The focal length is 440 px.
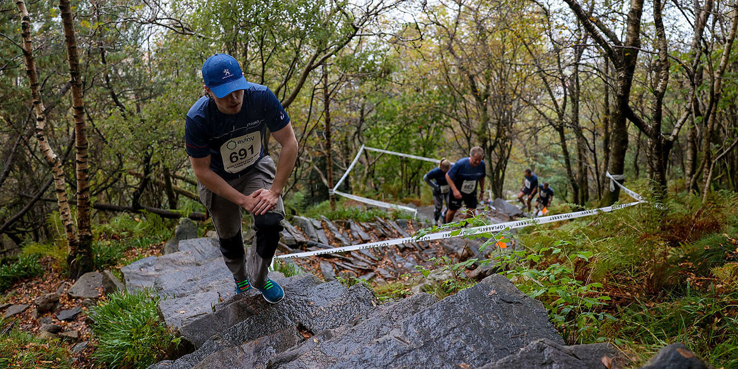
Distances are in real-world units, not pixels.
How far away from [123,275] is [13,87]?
6.14 m

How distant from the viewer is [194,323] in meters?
3.41

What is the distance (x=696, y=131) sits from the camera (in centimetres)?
816

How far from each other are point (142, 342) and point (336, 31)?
640 cm

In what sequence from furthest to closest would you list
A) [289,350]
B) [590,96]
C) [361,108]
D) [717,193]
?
[361,108] → [590,96] → [717,193] → [289,350]

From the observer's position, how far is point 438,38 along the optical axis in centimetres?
1348

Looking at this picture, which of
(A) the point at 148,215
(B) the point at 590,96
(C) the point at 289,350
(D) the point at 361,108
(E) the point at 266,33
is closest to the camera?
(C) the point at 289,350

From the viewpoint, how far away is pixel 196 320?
345 centimetres

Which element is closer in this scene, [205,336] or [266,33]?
[205,336]

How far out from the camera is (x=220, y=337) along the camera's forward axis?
316cm

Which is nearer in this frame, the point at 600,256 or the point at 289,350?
the point at 289,350

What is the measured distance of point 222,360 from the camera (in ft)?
9.01

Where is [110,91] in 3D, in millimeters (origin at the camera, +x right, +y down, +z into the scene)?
(-5701, -2052, 9805)

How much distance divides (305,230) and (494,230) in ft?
17.0

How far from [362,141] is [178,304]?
14015mm

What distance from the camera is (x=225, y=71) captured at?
121 inches

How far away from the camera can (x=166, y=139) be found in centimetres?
874

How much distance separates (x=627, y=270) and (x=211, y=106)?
3.58 meters

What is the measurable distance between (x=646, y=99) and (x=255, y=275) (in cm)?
1209

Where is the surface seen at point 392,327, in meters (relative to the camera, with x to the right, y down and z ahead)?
(0.14, 0.85, 2.63)

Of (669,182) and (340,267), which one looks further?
(669,182)

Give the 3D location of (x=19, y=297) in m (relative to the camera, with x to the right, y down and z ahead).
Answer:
(-5.20, 1.67, 6.62)

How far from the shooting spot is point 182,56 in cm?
834
